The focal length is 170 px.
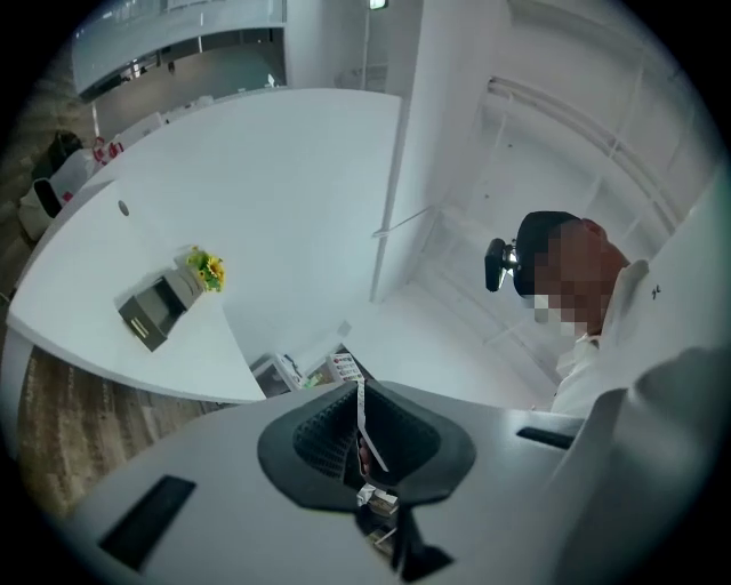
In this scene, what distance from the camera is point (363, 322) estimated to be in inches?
101.37

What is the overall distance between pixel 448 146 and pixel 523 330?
8.414ft

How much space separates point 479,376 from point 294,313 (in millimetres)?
2677

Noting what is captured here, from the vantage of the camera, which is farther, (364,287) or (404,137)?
(364,287)

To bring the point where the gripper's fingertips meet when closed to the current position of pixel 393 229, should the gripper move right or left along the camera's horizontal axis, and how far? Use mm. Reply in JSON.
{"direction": "right", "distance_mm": 269}

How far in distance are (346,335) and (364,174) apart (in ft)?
6.497

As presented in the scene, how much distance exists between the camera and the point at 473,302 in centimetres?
241.2

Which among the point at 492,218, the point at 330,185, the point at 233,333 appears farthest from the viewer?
the point at 492,218

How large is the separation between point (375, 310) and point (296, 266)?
1759 millimetres

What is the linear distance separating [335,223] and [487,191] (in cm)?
190.9

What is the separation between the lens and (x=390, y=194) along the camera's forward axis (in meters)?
1.271

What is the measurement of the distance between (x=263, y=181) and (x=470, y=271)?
2.571 metres

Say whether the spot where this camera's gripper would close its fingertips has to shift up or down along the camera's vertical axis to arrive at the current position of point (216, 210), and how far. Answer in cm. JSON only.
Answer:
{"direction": "up", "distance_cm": 40.1}

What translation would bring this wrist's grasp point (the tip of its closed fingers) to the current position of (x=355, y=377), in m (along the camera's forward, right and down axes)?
(0.146, -0.021, 0.077)

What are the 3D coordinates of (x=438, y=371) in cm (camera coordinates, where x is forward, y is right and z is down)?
(223.1, 104.8, 109.9)

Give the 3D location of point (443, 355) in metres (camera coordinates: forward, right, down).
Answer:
(2.357, 1.179, 0.911)

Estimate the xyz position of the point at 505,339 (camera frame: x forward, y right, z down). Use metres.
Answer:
(2.205, 2.191, 0.704)

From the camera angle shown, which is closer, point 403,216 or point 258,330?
point 258,330

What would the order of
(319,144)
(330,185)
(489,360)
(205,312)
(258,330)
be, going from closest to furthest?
1. (205,312)
2. (319,144)
3. (330,185)
4. (258,330)
5. (489,360)

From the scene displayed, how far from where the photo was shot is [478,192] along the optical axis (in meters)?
1.717

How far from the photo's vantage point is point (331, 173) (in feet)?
2.708

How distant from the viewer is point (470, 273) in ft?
7.466

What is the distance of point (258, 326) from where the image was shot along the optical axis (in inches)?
46.96

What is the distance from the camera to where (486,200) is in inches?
67.17

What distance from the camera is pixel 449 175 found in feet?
5.309

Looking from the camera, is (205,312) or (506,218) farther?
(506,218)

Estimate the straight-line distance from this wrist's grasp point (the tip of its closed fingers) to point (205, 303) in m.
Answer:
0.910
